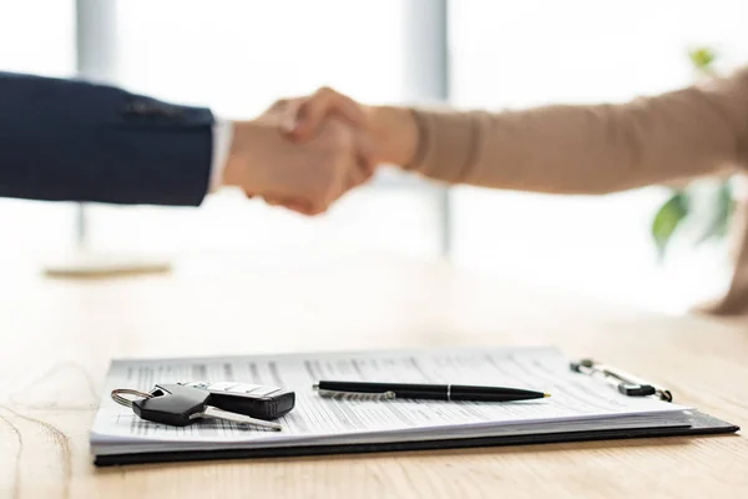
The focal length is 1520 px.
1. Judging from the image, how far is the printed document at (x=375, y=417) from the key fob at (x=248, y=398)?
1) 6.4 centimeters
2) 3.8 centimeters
1
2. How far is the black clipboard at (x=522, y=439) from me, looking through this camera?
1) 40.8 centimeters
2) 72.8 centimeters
2
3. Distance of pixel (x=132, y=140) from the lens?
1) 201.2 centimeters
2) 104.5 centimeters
2
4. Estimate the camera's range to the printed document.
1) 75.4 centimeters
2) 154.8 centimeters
1
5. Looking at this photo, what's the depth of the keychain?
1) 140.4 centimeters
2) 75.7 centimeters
2
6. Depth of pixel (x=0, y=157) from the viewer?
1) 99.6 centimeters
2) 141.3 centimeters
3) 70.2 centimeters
1
